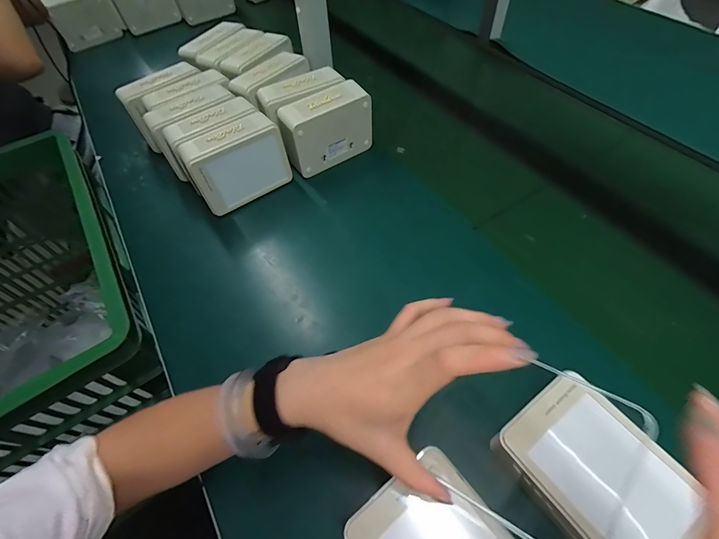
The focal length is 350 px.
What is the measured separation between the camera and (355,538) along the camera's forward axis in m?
0.279

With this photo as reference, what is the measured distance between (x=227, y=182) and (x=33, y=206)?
1.755 ft

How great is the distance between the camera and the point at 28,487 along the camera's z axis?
0.806 ft

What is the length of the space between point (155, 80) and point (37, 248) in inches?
17.60

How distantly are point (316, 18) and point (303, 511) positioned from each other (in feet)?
2.304

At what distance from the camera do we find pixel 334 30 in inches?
22.88

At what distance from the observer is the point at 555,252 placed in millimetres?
579

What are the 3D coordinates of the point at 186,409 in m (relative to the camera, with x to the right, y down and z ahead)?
(-0.142, 0.115, 0.290)

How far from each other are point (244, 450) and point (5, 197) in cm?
75.9

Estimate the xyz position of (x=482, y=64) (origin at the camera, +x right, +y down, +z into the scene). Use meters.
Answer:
(0.293, -0.489, 0.843)

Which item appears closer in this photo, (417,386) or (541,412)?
(417,386)

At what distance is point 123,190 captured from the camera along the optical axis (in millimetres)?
596

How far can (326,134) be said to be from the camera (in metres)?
0.539

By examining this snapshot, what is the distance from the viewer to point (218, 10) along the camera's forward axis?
885 mm

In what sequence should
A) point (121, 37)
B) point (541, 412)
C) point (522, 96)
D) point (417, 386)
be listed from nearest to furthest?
point (417, 386) < point (541, 412) < point (522, 96) < point (121, 37)

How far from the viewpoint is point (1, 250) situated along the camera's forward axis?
0.672 metres

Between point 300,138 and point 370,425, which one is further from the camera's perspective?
point 300,138

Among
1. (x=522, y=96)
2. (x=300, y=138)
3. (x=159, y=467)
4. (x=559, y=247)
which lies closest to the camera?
(x=159, y=467)

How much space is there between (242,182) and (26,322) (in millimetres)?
625

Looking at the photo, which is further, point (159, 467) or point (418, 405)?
point (159, 467)

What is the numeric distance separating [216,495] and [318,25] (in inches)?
26.48

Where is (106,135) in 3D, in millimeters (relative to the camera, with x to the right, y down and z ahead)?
(-625, -332, 874)

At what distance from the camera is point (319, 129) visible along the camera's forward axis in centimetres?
52.6
